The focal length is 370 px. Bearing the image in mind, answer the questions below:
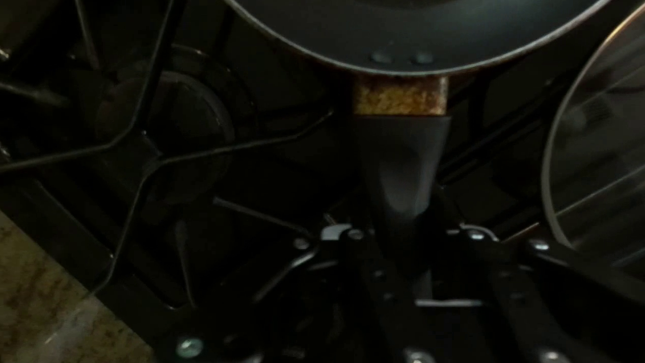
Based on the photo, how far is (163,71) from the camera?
247 millimetres

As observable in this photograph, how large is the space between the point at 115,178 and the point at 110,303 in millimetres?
127

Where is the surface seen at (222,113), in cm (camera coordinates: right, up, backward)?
(-6.8, 4.6, -25.6)

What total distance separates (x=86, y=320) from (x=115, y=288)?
2.42 inches

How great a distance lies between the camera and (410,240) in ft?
0.492

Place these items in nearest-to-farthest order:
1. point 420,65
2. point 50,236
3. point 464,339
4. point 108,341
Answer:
point 464,339 < point 420,65 < point 50,236 < point 108,341

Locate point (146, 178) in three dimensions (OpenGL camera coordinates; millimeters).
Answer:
(-122, 2, -260)

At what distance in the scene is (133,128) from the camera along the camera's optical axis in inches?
9.21

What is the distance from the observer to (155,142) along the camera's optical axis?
26.0cm

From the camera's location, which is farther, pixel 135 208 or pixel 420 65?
pixel 135 208

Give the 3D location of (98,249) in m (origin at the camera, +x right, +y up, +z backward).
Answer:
(-0.193, -0.059, -0.323)

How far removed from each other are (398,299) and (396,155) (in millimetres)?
65

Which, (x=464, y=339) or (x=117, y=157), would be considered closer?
(x=464, y=339)

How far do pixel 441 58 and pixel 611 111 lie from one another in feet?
0.588

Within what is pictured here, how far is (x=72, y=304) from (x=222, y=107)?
257 millimetres

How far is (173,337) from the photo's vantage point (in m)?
0.083

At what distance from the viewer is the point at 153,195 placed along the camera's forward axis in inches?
11.03

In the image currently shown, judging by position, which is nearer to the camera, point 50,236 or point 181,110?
point 181,110

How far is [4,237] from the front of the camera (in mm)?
334

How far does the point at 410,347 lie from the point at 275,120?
21.0 cm

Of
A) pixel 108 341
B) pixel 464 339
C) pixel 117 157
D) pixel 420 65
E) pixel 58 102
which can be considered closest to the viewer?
pixel 464 339

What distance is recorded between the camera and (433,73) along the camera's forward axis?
0.120m

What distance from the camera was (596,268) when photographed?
4.27 inches
